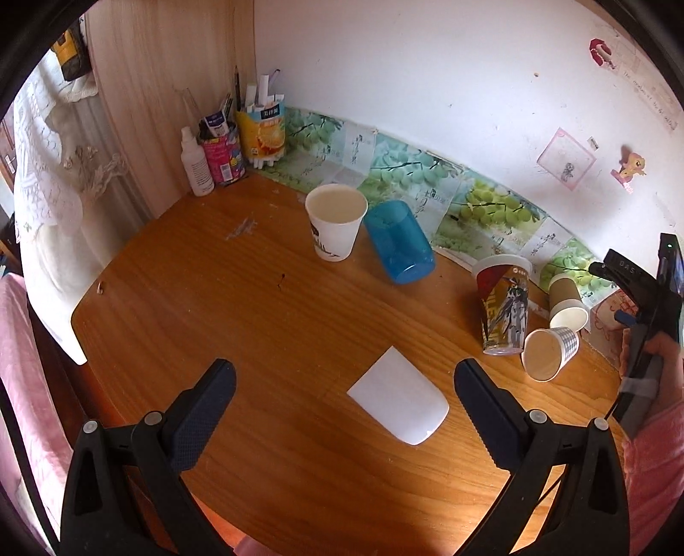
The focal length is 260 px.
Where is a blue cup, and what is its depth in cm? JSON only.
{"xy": [398, 242], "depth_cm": 31.7}
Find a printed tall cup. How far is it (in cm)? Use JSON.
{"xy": [505, 306], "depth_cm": 26.7}
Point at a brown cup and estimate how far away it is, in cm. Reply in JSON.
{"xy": [567, 302], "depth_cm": 29.0}
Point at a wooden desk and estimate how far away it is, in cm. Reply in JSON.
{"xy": [257, 308], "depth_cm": 31.0}
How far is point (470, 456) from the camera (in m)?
0.233
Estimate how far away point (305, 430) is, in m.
0.244
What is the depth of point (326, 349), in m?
0.292
